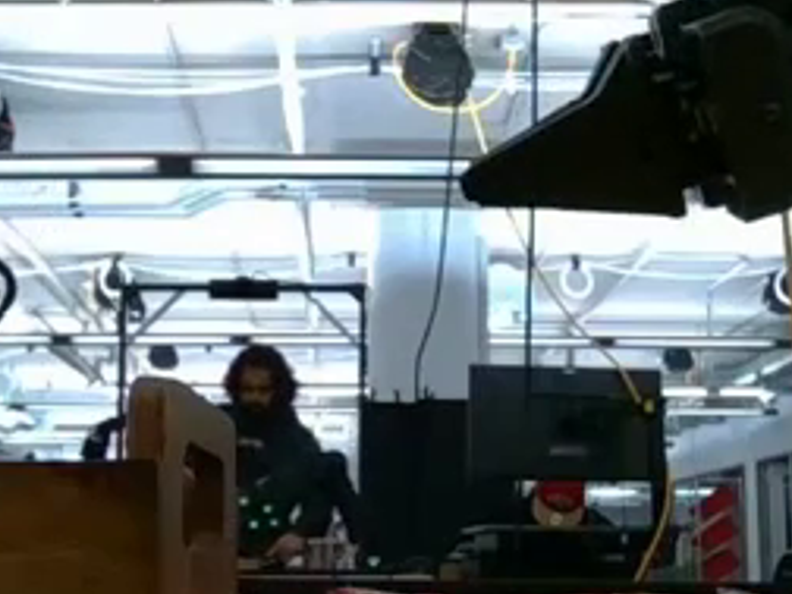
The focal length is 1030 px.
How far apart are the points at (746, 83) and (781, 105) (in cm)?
1.1
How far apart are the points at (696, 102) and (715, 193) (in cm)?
2.5
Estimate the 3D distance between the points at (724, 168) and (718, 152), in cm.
0.4
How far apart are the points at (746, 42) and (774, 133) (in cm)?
2.4
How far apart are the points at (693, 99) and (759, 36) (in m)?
0.021
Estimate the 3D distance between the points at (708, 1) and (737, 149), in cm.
3.8
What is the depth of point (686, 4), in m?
0.265
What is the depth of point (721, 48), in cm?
26.6
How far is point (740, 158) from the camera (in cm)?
27.2
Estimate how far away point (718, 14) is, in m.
0.264
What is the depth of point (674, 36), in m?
0.267
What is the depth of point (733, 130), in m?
0.271
